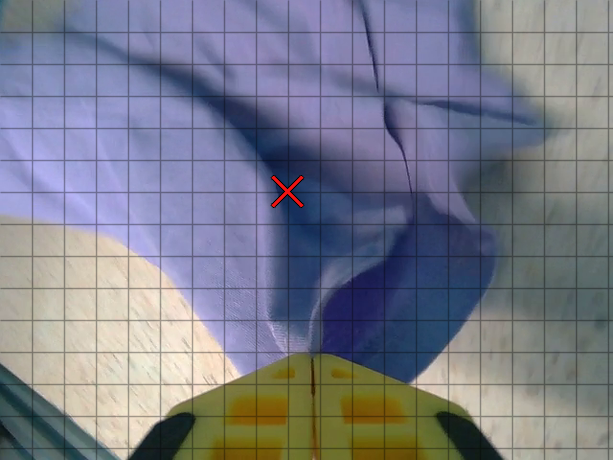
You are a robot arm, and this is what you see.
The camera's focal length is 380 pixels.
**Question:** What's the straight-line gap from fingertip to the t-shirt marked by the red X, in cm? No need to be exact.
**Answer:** 13 cm

